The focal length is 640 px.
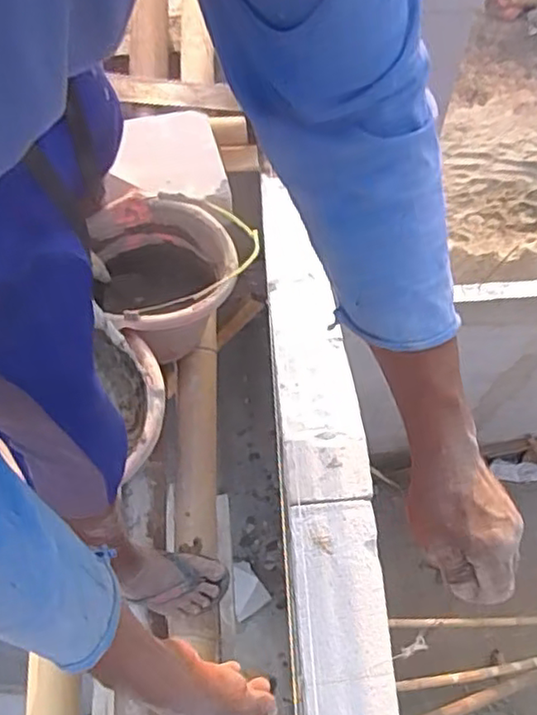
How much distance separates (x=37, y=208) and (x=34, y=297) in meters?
0.079

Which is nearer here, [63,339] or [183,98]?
[63,339]

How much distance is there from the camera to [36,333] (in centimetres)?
56.8

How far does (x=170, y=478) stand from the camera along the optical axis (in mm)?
1102

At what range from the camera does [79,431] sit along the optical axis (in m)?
0.658

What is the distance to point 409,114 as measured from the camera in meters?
0.369

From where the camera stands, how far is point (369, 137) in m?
0.373

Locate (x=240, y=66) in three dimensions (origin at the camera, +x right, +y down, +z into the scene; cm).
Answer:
(-1.4, -15.3, 37.5)

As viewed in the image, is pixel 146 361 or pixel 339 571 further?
pixel 146 361

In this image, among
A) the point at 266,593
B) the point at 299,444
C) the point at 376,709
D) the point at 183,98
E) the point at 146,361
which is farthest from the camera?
the point at 266,593

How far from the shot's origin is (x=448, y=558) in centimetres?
41.4

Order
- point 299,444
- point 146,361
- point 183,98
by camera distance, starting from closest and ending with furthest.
point 299,444 < point 146,361 < point 183,98

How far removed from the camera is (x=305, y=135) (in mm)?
383

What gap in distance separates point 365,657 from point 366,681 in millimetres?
25

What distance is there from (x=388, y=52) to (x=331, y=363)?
0.551m

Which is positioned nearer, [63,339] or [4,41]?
[4,41]

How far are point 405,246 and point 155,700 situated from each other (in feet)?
1.121

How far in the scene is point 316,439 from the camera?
29.52 inches

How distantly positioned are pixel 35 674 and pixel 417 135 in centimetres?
95.5

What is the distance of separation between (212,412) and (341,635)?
573mm

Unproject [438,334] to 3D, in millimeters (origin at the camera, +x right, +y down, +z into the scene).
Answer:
(108, -13, 405)

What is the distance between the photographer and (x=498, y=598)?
41.3cm

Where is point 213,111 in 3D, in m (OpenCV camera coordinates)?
(-0.111, -0.509, 1.464)
